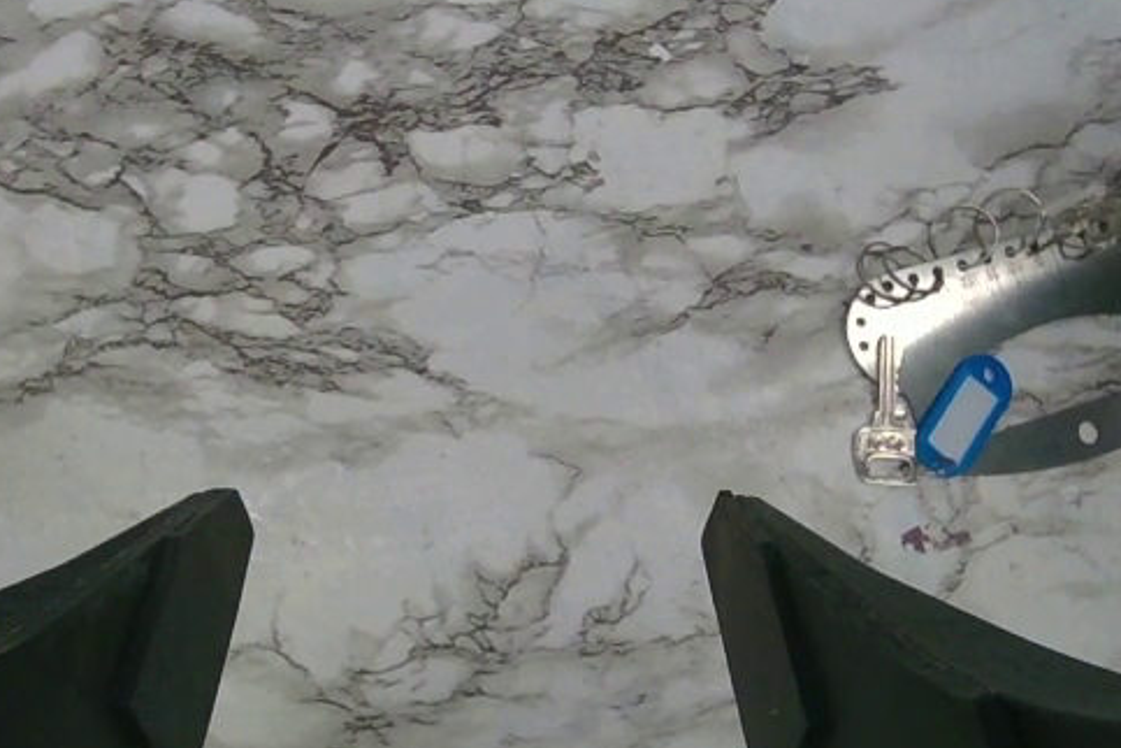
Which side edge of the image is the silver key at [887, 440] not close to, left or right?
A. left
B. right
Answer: A
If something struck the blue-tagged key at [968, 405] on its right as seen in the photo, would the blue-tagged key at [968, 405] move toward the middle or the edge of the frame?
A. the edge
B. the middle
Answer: B
